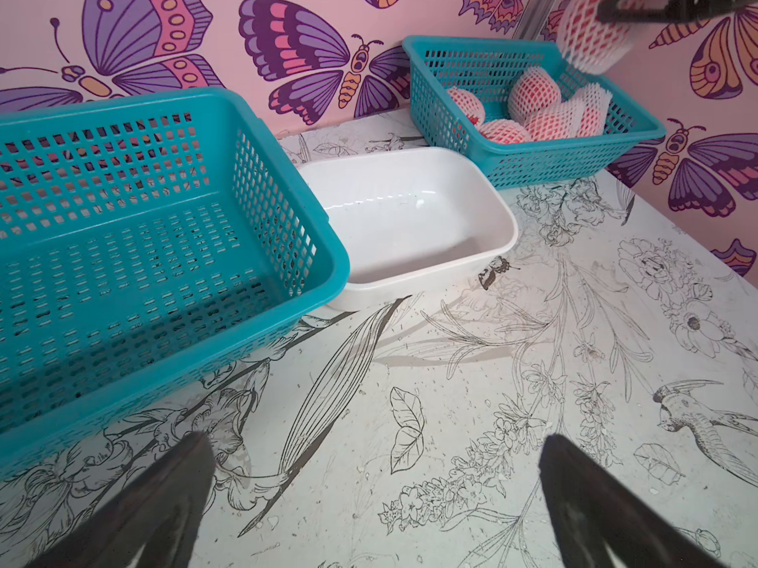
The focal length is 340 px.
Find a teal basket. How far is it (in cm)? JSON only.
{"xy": [479, 65], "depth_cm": 58.1}
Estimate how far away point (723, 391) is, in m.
0.38
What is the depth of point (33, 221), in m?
0.31
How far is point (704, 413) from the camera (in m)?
0.36
